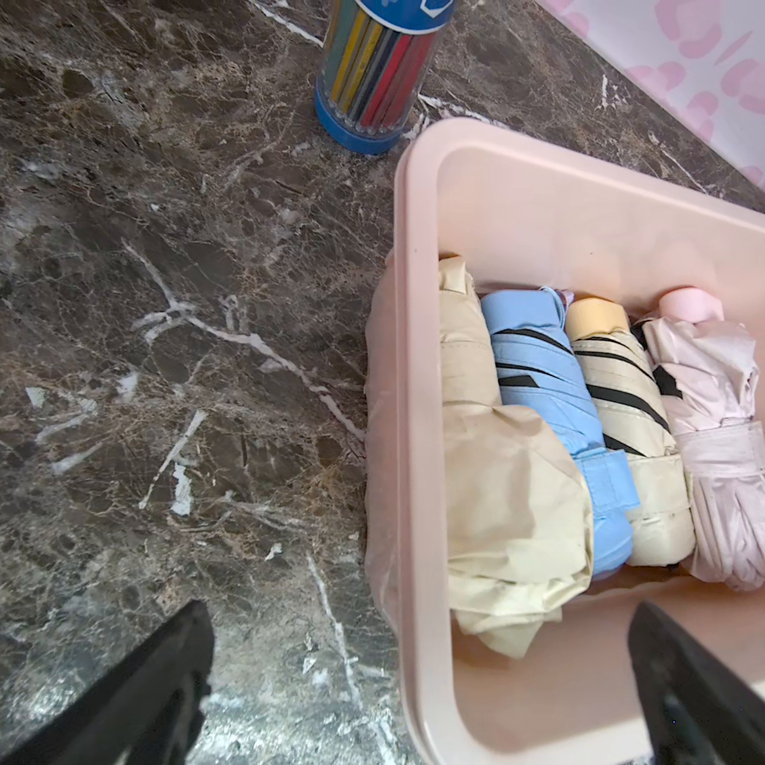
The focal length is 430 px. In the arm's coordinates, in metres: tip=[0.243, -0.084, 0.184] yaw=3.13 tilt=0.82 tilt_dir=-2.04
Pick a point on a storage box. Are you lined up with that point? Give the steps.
Storage box: at (546, 216)
Going straight down, the gripper lands at: (291, 545)
Error right in the image ≈ 0.092 m
Error up in the image ≈ 0.150 m
Image right, in the arm's axes = (cos(yaw), sin(yaw)) = (cos(3.13), sin(3.13)) = (-1.000, 0.012)
Image up, in the arm's axes = (-sin(yaw), cos(yaw)) = (-0.012, -1.000)
Move = error right × image right + error up × image up = 0.092 × (-1.000, 0.012) + 0.150 × (-0.012, -1.000) = (-0.094, -0.149) m
Goal = tip + move = (0.243, -0.084) + (-0.094, -0.149) = (0.149, -0.233) m
Length of the move = √((-0.094)² + (-0.149)²) = 0.176 m
Lined up (within 0.02 m)? 0.176 ≥ 0.02, so no
